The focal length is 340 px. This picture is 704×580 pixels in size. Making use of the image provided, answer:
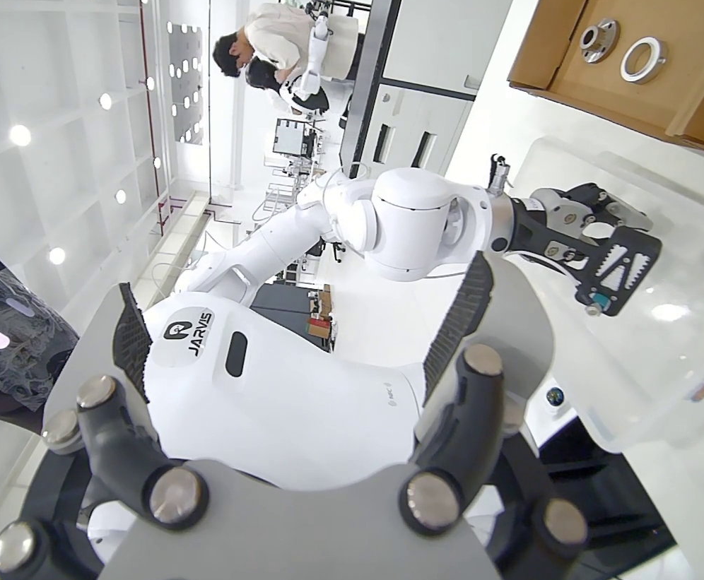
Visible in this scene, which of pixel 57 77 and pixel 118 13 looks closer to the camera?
pixel 57 77

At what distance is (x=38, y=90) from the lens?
3083mm

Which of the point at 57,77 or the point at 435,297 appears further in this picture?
the point at 57,77

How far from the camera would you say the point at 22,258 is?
3231mm

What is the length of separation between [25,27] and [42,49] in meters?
0.275

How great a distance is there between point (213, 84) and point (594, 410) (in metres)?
6.747

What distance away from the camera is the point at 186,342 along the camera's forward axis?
1.246 ft

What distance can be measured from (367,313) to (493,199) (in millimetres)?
3616

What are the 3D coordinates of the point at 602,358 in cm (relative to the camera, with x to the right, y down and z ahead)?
(28.9, 8.0, 42.4)

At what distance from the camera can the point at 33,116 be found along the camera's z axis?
3.091 meters

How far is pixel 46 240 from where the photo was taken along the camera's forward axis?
3.492 m

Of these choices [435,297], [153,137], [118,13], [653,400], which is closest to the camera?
[653,400]

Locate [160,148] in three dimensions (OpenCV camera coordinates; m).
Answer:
(-3.519, -2.563, 5.609)

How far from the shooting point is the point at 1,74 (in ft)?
8.624

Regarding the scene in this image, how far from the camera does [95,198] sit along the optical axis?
416.8 centimetres

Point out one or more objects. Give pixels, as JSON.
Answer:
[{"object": "bin", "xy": [687, 359]}]

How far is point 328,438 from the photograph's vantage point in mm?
420

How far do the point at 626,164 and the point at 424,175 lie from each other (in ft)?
0.914
